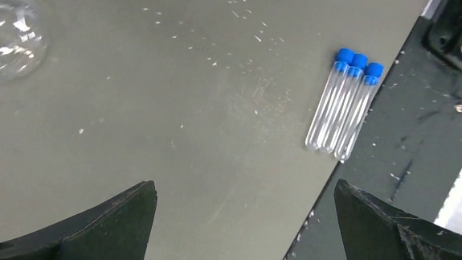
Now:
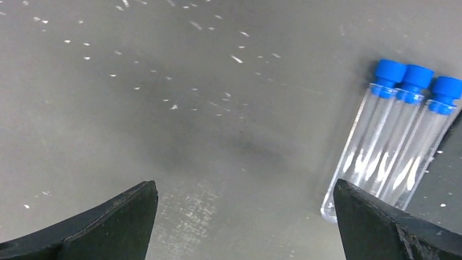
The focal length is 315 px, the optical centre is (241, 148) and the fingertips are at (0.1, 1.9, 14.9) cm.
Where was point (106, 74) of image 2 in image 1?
[169, 36]
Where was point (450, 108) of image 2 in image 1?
[376, 80]
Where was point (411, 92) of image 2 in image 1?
[357, 68]
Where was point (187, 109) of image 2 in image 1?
[222, 66]
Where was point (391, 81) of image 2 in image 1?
[346, 61]
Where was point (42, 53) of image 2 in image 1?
[124, 13]
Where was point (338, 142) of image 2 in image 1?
[315, 100]
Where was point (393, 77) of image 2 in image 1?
[347, 59]
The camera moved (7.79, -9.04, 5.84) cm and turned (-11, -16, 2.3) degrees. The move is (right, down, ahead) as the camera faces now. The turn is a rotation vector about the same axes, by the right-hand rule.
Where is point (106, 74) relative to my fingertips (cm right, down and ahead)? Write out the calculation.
Same point in image 1: (169, 36)
Lens distortion: small
With the camera's turn undone = (169, 36) rotated by (11, 16, -2.3) degrees = (250, -33)
Disparity in x = 250 - 106 = 144 px
Pixels from centre = 250 - 241 = 9 px
Depth = (focal length · move right - pixels from centre · move ahead) / disparity = (315 · 7.79 - 9 · 5.84) / 144 = (2453.85 - 52.56) / 144 = 2401.29 / 144 = 16.7 cm
Right of the camera = (x - centre x) · depth / focal length = (106 - 241) · 16.7 / 315 = -7.2 cm
Down from the camera = (y - centre y) · depth / focal length = (74 - 148) · 16.7 / 315 = -3.9 cm
Offset = (right, down, depth) - fingertips = (-7.2, -3.9, 16.7) - (0.1, 1.9, 14.9) = (-7.3, -5.8, 1.8) cm
Would closing now pinch that exact spot? no
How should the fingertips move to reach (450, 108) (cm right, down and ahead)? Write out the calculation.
Same point in image 1: (376, 80)
Lens distortion: small
With the camera's turn undone = (376, 80) rotated by (11, 16, -2.3) degrees = (509, -17)
Disparity in y = -17 - 108 = -125 px
Pixels from centre = -17 - 148 = -165 px
Depth = (focal length · move down - pixels from centre · move ahead) / disparity = (315 · (-9.04) - (-165) · 5.84) / (-125) = (-2847.6 - (-963.6)) / (-125) = -1884 / (-125) = 15.1 cm
Right of the camera = (x - centre x) · depth / focal length = (450 - 241) · 15.1 / 315 = 10.0 cm
Down from the camera = (y - centre y) · depth / focal length = (108 - 148) · 15.1 / 315 = -1.9 cm
Offset = (right, down, depth) - fingertips = (10.0, -1.9, 15.1) - (0.1, 1.9, 14.9) = (9.9, -3.8, 0.2) cm
Would closing now pinch that exact spot? no
